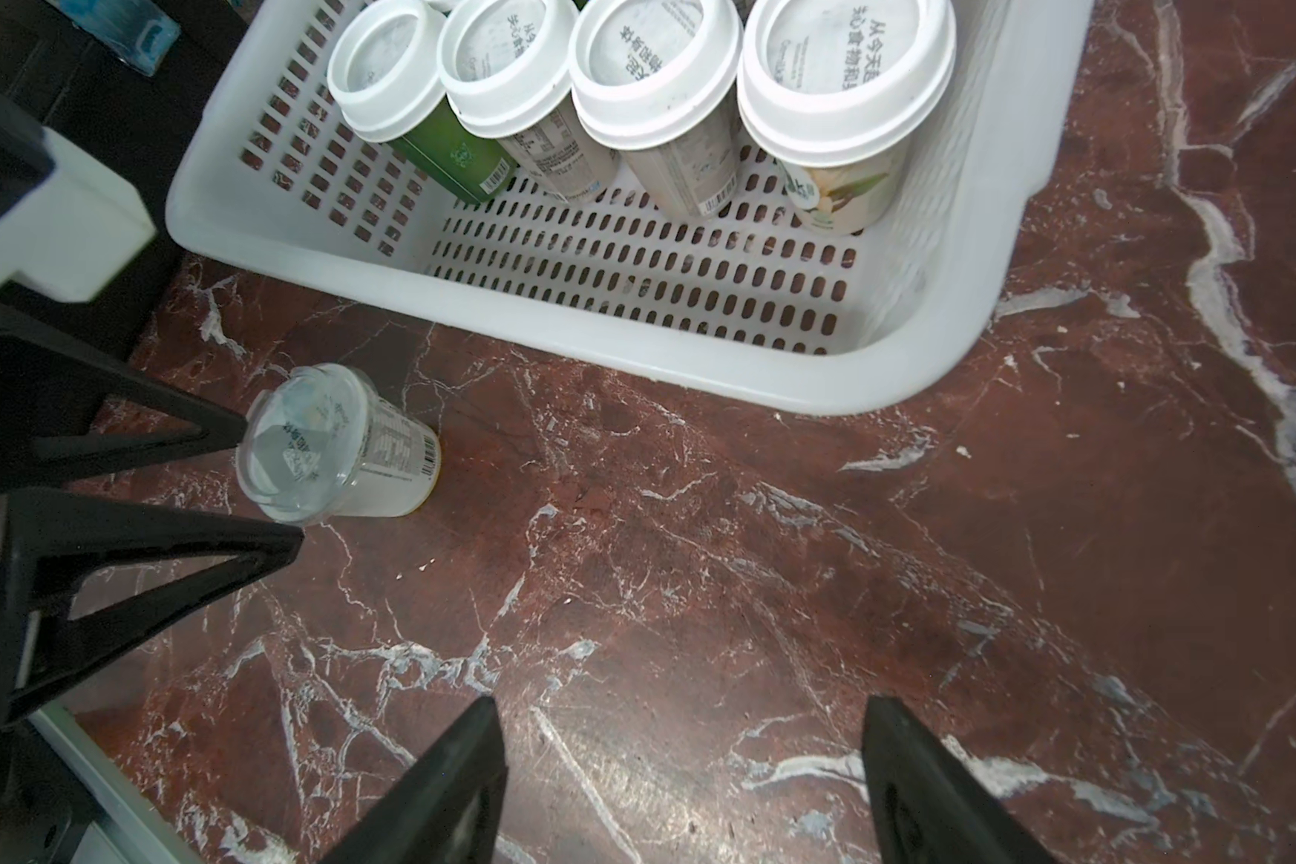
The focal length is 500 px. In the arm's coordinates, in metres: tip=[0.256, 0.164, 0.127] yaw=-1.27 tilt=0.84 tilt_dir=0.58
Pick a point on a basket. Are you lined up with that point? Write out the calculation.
Basket: at (743, 307)
Where the gripper would land if lowered vertically: (766, 672)
Error right in the picture ≈ -0.002 m
Error up in the picture ≈ 0.151 m
Picture right, in the arm's axes = (cos(yaw), sin(yaw)) = (cos(-1.27), sin(-1.27)) = (0.296, -0.955)
Picture up, in the arm's axes = (-sin(yaw), cos(yaw)) = (0.955, 0.296)
Move = error right * picture right + error up * picture up = -0.002 * (0.296, -0.955) + 0.151 * (0.955, 0.296) = (0.144, 0.047) m
New position = tip + move = (0.256, 0.164) + (0.144, 0.047) = (0.400, 0.211) m
Length of the move = sqrt(0.144^2 + 0.047^2) = 0.151 m
Lined up (within 0.02 m)? 0.151 >= 0.02, so no
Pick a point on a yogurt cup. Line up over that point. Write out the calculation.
Yogurt cup: at (505, 79)
Where the gripper would land if lowered vertically: (766, 672)
Error right in the picture ≈ -0.086 m
Error up in the picture ≈ 0.219 m
Picture right, in the arm's axes = (cos(yaw), sin(yaw)) = (cos(-1.27), sin(-1.27)) = (0.296, -0.955)
Picture up, in the arm's axes = (-sin(yaw), cos(yaw)) = (0.955, 0.296)
Move = error right * picture right + error up * picture up = -0.086 * (0.296, -0.955) + 0.219 * (0.955, 0.296) = (0.184, 0.147) m
New position = tip + move = (0.256, 0.164) + (0.184, 0.147) = (0.440, 0.311) m
Length of the move = sqrt(0.184^2 + 0.147^2) = 0.236 m
Lined up already (within 0.02 m)? 0.236 >= 0.02, so no
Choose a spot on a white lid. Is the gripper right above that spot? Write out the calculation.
White lid: at (822, 116)
Where the gripper would land if lowered vertically: (766, 672)
Error right in the picture ≈ 0.038 m
Error up in the picture ≈ 0.162 m
Picture right, in the arm's axes = (cos(yaw), sin(yaw)) = (cos(-1.27), sin(-1.27)) = (0.296, -0.955)
Picture up, in the arm's axes = (-sin(yaw), cos(yaw)) = (0.955, 0.296)
Move = error right * picture right + error up * picture up = 0.038 * (0.296, -0.955) + 0.162 * (0.955, 0.296) = (0.166, 0.012) m
New position = tip + move = (0.256, 0.164) + (0.166, 0.012) = (0.422, 0.176) m
Length of the move = sqrt(0.166^2 + 0.012^2) = 0.166 m
Lined up (within 0.02 m)? 0.166 >= 0.02, so no
